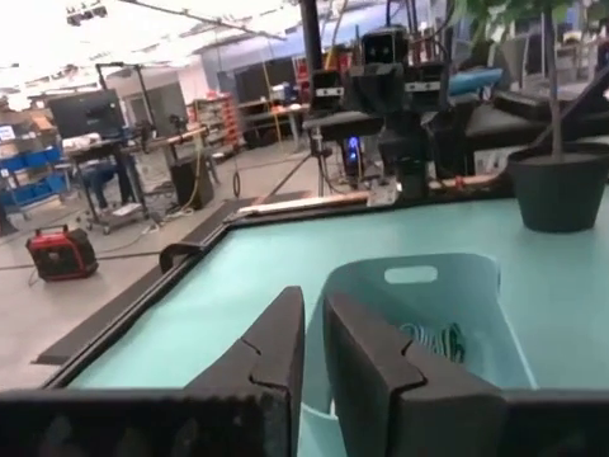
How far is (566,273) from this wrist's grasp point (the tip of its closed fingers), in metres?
0.50

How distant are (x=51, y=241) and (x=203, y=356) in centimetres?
363.9

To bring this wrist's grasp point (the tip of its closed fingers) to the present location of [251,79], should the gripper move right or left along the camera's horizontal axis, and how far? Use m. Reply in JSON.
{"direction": "left", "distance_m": 0.724}

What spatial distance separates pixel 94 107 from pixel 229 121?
1705mm

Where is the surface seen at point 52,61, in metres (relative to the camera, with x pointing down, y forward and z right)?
(-2.198, 5.164, -3.316)

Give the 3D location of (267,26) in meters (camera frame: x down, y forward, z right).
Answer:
(-2.754, 5.573, -0.518)

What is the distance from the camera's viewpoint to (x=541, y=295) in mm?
471

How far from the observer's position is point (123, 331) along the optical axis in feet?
1.80

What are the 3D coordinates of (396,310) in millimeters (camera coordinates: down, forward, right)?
(83, 422, 92)

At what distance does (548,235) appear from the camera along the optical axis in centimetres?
59.4

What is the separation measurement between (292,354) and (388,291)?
1.196 ft

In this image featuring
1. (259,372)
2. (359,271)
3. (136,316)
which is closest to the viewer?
(259,372)

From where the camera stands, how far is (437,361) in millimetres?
68

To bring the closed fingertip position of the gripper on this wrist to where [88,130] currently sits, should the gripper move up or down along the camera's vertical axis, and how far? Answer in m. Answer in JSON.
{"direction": "up", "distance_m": 1.158}

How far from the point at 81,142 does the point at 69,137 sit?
150mm

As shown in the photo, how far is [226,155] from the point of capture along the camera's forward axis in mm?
5656

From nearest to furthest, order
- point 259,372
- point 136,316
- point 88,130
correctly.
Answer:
1. point 259,372
2. point 136,316
3. point 88,130

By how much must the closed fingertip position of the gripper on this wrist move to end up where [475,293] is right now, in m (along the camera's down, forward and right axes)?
(0.040, 0.281, 0.155)

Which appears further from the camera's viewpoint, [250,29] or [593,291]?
[250,29]

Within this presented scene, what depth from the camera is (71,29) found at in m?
5.12

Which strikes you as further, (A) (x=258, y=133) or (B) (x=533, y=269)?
(A) (x=258, y=133)

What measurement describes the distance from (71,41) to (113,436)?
644.5cm

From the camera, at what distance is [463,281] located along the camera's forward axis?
0.40 m

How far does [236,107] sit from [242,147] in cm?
54.9

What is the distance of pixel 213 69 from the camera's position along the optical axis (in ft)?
18.38

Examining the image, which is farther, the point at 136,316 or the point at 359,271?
the point at 136,316

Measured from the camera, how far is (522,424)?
0.04 metres
